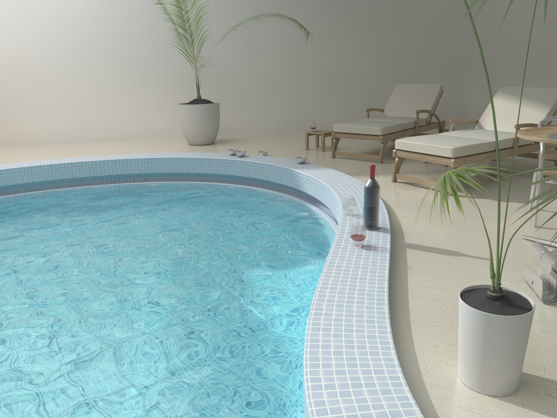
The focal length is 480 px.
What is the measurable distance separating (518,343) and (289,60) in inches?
303

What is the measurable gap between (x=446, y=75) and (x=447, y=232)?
6844 millimetres

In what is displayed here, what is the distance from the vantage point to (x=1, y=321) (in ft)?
9.34

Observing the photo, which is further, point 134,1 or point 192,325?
point 134,1

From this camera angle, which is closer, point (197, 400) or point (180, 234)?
point (197, 400)

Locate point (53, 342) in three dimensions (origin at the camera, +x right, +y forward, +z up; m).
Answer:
(-1.22, 2.61, -0.72)

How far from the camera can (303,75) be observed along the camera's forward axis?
876cm

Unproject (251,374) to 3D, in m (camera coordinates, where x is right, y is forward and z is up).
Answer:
(-0.13, 2.29, -0.78)

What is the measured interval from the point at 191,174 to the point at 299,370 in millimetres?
4393

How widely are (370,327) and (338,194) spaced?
87.9 inches

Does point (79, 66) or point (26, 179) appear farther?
point (79, 66)

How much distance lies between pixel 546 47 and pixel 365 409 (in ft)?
25.6

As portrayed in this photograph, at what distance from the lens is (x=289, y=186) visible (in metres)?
5.53

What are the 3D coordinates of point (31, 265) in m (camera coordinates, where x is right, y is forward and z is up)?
(-1.88, 3.67, -0.43)

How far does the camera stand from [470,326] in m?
1.67

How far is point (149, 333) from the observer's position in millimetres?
2669

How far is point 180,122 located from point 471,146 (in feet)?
15.4

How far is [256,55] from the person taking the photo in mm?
8493

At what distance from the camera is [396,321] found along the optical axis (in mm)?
2212

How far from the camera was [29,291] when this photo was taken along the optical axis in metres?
3.24

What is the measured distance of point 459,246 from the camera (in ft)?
10.2

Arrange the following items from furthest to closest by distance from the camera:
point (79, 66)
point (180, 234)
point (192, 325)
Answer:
1. point (79, 66)
2. point (180, 234)
3. point (192, 325)

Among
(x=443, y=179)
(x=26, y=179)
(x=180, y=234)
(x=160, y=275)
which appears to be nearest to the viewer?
(x=443, y=179)
